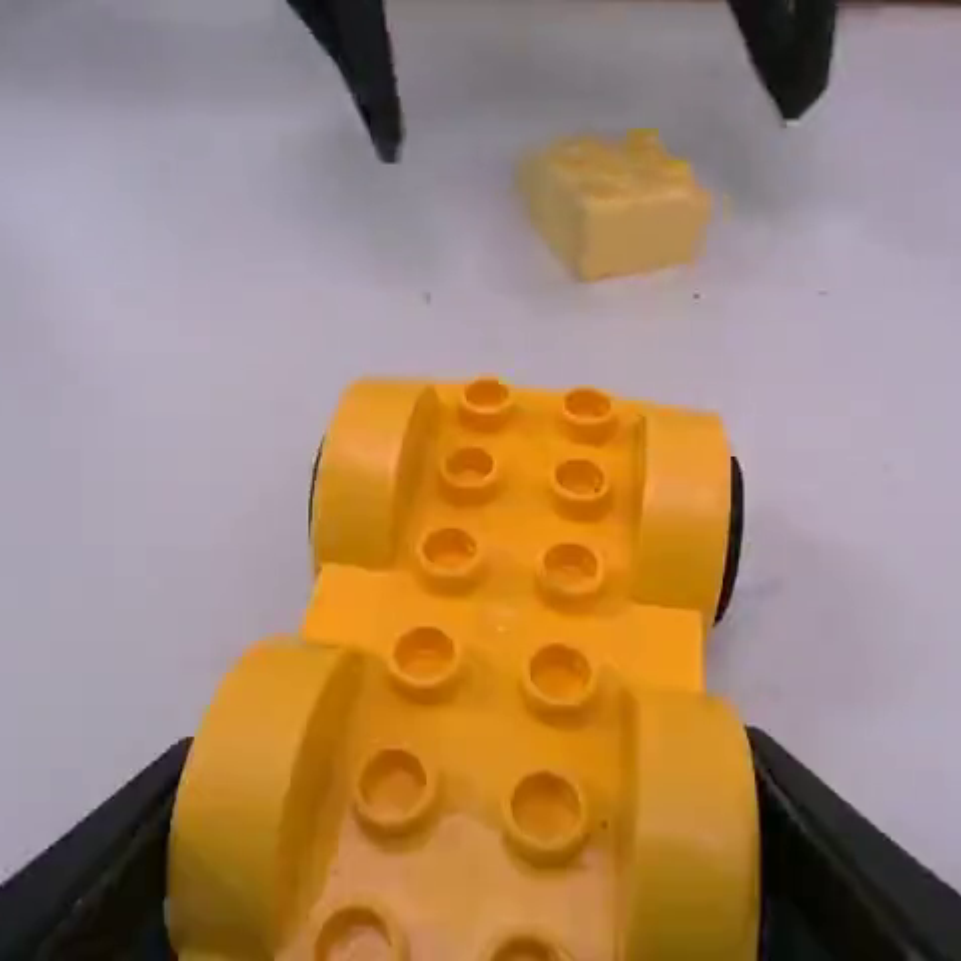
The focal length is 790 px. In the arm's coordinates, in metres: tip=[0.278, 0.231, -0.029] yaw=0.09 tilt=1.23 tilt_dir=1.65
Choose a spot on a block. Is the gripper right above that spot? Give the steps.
Block: at (617, 213)
Going straight down, the gripper lands at: (474, 777)
Error right in the picture ≈ 0.034 m
Error up in the picture ≈ 0.132 m
Picture right, in the arm's axes = (cos(yaw), sin(yaw)) = (cos(0.09), sin(0.09)) = (0.996, 0.090)
Picture up, in the arm's axes = (-sin(yaw), cos(yaw)) = (-0.090, 0.996)
Move = error right × picture right + error up × picture up = 0.034 × (0.996, 0.090) + 0.132 × (-0.090, 0.996) = (0.022, 0.135) m
Goal = tip + move = (0.278, 0.231) + (0.022, 0.135) = (0.300, 0.366) m
Distance to move = √(0.022² + 0.135²) = 0.137 m
Lined up (within 0.02 m)? 0.137 ≥ 0.02, so no
